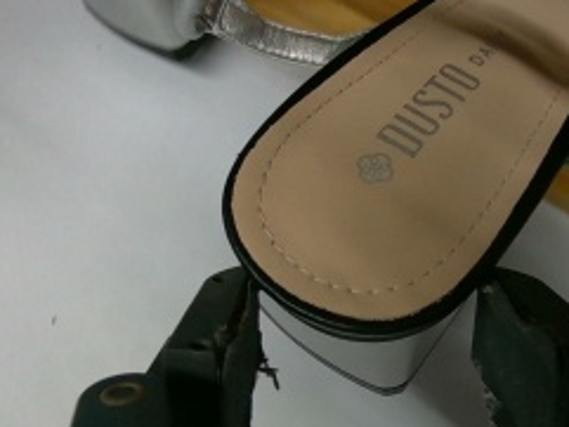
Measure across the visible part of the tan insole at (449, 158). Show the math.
Real size ~ 3.7 cm
Endpoints: (353, 62), (506, 216)
Size in the image = sqrt((506 - 353)**2 + (216 - 62)**2) = 217 px
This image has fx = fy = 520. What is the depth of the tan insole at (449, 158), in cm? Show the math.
Depth = focal length * real size / size in the image = 520 * 3.7 / 217 = 8.9 cm
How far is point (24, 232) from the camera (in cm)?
18.5
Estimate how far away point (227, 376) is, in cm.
7.2
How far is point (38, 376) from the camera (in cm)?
17.3
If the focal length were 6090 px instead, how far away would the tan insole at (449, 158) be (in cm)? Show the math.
Depth = focal length * real size / size in the image = 6090 * 3.7 / 217 = 103.8 cm
